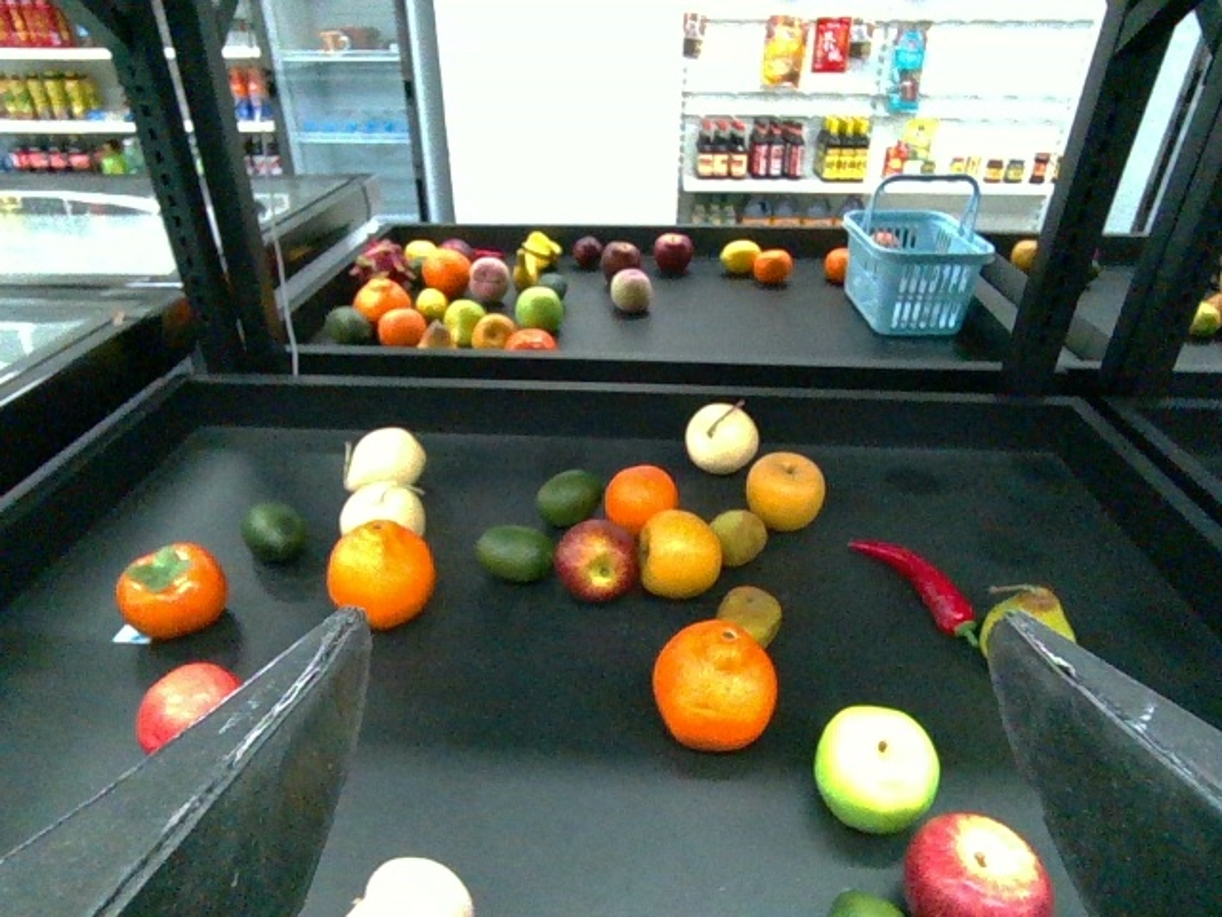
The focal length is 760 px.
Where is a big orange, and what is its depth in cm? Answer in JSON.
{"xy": [713, 682], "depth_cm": 56.1}
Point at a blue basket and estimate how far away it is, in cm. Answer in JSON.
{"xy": [919, 268], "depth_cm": 138.2}
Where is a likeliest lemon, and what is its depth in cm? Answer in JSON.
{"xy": [739, 256], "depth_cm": 181.6}
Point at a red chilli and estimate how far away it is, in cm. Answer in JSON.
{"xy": [919, 581], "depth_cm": 76.1}
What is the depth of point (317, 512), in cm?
87.9
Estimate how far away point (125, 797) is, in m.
0.069
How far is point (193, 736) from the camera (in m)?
0.072
